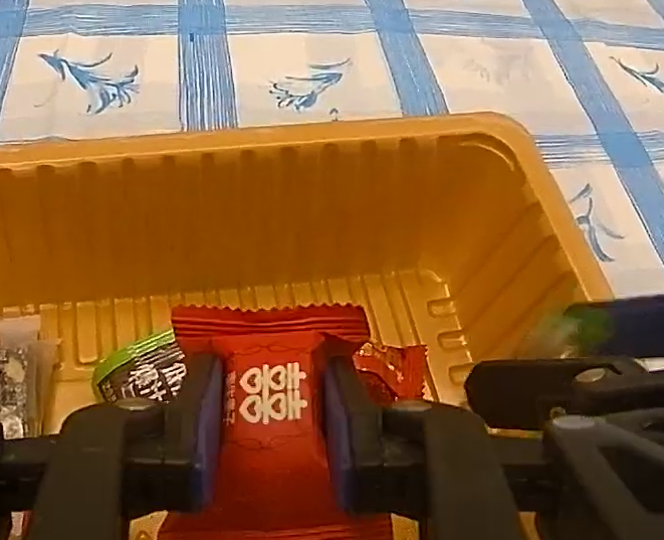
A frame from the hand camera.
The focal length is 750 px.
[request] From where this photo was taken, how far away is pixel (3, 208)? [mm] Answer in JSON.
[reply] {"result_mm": 253}
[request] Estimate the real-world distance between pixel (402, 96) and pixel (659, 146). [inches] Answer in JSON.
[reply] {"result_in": 6.2}
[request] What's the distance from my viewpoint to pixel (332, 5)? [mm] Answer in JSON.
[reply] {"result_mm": 440}
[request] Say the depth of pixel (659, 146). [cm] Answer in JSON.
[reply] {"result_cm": 40.6}
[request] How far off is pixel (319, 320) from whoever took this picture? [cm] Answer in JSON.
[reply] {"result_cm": 15.8}
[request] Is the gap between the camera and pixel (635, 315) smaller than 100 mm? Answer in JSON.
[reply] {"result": false}
